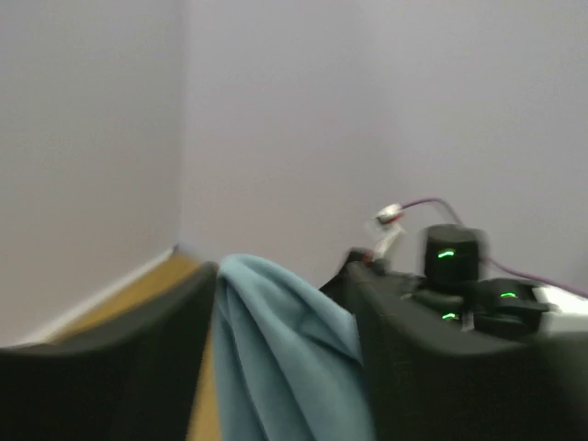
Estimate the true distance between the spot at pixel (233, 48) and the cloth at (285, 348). Somewhere around 74.6 centimeters.
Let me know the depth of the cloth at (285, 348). 15.3 centimeters, roughly.
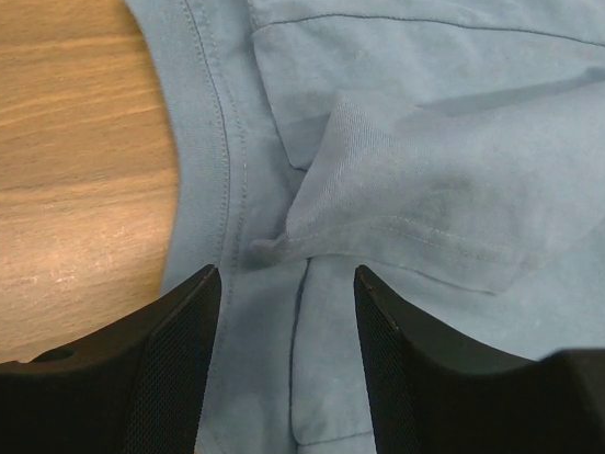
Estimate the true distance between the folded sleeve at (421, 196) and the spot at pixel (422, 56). Somewhere around 7.8 centimeters.
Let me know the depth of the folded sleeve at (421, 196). 15.8 centimeters, roughly.
